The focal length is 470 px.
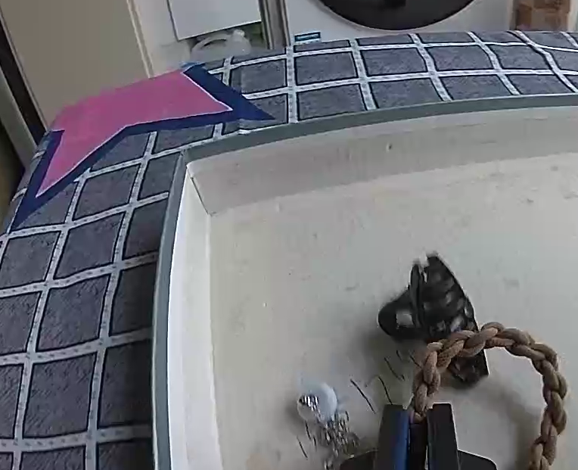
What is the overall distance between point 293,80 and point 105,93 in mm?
154

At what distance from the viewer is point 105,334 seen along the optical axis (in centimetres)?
17.8

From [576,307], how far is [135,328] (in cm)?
16.6

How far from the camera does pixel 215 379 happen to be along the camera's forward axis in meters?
0.151

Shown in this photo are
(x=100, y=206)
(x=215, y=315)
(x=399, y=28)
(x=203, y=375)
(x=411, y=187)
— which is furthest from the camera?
(x=399, y=28)

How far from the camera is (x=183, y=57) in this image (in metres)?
1.125

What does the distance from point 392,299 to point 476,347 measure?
0.125 feet

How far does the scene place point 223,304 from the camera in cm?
17.1

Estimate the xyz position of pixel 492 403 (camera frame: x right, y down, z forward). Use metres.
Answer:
(0.060, 0.050, 0.123)

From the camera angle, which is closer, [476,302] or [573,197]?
[476,302]

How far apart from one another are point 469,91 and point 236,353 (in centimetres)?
19.4

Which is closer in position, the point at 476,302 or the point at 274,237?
the point at 476,302

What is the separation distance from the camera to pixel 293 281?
170 mm

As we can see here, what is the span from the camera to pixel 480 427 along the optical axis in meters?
0.119

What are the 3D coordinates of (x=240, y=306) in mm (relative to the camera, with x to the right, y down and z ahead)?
(-18, 25, 168)

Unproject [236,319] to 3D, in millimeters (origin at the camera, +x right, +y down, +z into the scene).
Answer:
(-19, 29, 165)

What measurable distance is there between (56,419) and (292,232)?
121 millimetres

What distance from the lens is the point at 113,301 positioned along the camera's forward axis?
18.9 centimetres

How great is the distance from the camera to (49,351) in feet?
0.590

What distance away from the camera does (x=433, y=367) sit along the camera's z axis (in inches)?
4.83

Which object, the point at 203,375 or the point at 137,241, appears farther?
the point at 137,241

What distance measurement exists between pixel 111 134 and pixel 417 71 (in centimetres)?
19.5

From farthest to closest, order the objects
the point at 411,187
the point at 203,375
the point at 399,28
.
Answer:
the point at 399,28 → the point at 411,187 → the point at 203,375
